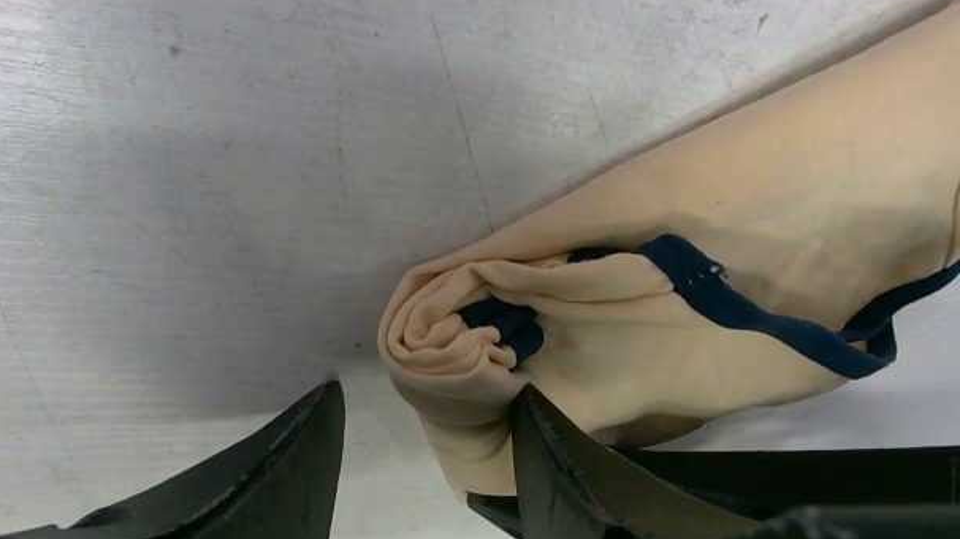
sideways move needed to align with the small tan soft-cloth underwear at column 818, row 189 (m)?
Right: 0.090 meters
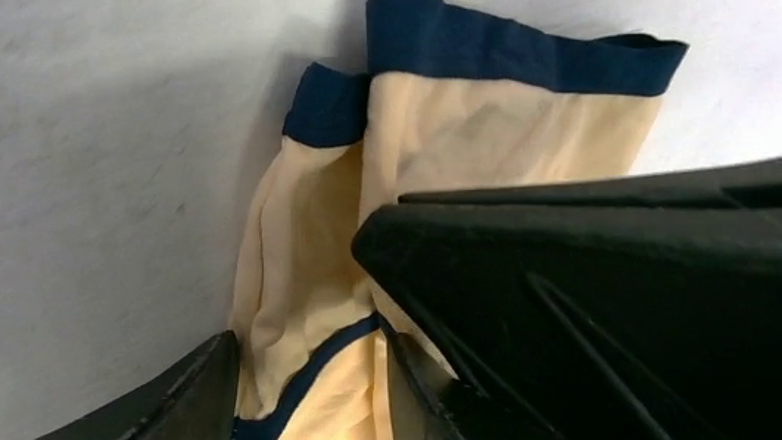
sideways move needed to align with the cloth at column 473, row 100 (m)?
Right: 0.039 meters
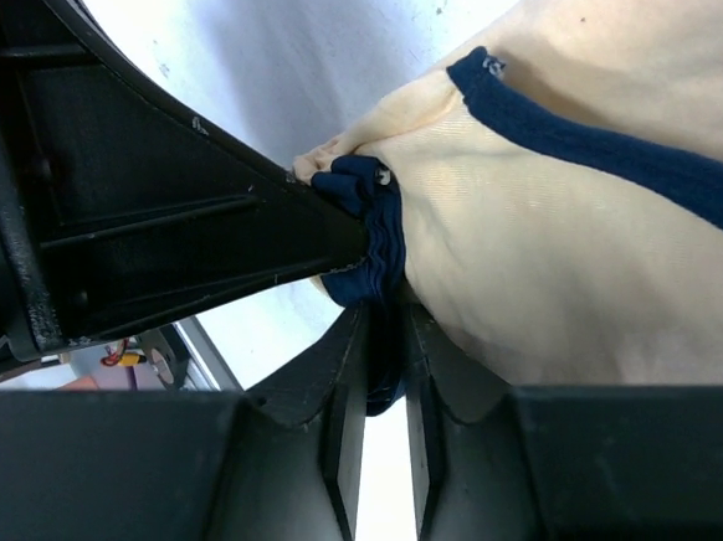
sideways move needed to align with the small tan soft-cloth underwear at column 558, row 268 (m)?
Right: 0.038 meters
